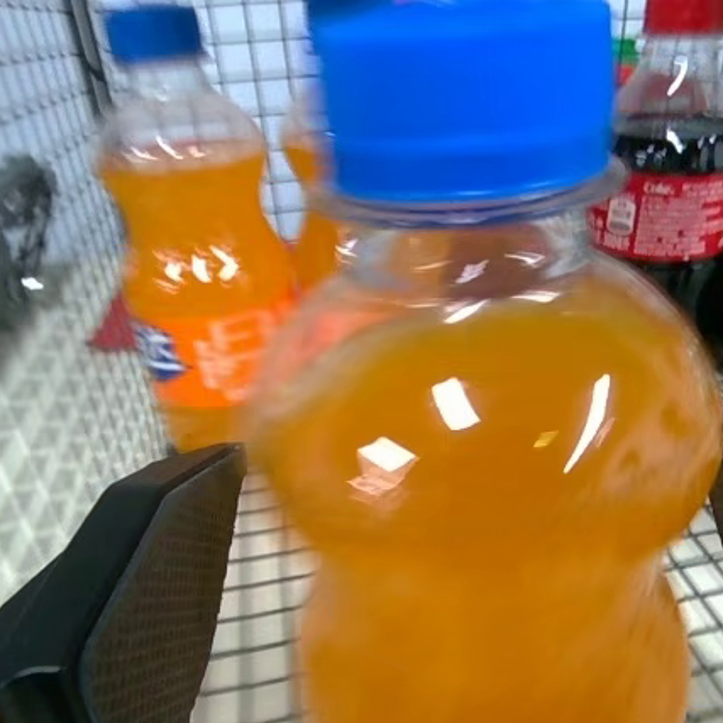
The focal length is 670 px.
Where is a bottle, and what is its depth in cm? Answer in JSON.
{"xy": [209, 275], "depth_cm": 23.5}
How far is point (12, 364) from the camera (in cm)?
35.3
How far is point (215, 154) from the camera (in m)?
0.220
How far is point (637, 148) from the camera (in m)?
0.253
